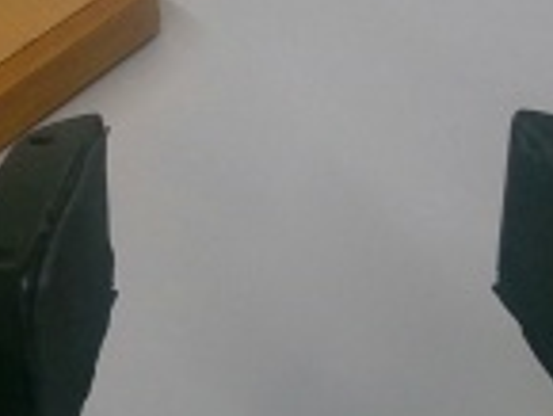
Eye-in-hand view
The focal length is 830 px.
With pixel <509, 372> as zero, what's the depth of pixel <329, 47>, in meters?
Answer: 0.056
